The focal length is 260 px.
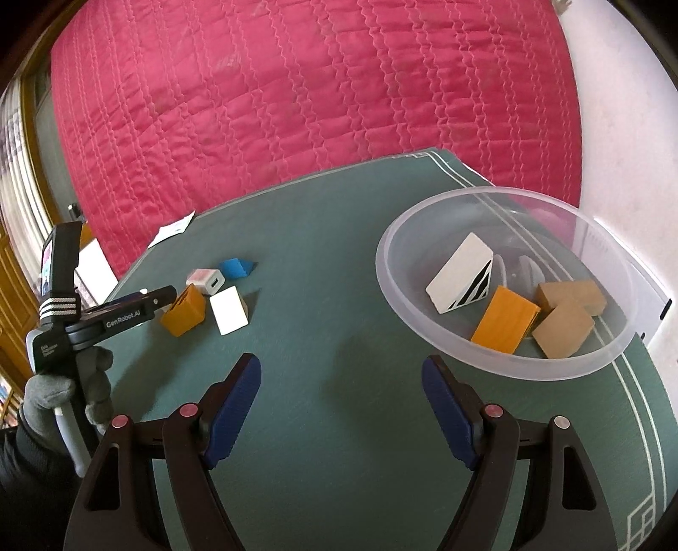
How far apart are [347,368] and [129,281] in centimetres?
53.5

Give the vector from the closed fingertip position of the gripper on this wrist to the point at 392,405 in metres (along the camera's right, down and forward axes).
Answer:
(0.030, 0.033, 0.010)

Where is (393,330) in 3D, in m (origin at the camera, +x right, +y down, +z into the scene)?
(0.038, 0.031, 0.182)

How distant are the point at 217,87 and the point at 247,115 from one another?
118mm

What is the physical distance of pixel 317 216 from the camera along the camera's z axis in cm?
36.8

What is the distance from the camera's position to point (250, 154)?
548 mm

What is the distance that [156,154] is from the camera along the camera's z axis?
1.727ft

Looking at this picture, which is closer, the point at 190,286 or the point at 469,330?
the point at 469,330

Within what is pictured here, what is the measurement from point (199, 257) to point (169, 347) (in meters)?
0.199

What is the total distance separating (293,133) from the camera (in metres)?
0.523

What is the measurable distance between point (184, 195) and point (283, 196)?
1.150ft

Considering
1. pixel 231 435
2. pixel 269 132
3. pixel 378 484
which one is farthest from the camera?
pixel 269 132

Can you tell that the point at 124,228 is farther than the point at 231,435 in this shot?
Yes

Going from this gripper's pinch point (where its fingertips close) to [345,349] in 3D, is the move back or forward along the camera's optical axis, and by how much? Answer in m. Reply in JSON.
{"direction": "forward", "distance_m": 0.052}

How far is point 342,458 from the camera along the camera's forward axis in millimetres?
122

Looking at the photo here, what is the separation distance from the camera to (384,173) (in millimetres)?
439

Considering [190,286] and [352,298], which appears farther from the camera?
[190,286]

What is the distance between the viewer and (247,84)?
43.9 cm

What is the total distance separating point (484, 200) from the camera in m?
0.239

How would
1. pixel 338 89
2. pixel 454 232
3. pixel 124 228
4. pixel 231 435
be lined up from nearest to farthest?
pixel 231 435, pixel 454 232, pixel 338 89, pixel 124 228

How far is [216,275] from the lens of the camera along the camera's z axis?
28.6 centimetres

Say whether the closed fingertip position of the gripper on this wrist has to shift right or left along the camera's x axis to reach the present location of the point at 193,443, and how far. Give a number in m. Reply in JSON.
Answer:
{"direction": "left", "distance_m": 0.042}

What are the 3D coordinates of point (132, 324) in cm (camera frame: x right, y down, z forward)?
(-17.0, 3.1, 16.4)

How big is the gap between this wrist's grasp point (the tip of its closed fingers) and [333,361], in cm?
4.9

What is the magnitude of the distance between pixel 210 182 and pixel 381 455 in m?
0.693

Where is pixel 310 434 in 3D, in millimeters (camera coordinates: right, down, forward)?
(-17, 88, 138)

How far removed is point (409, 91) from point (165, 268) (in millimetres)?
622
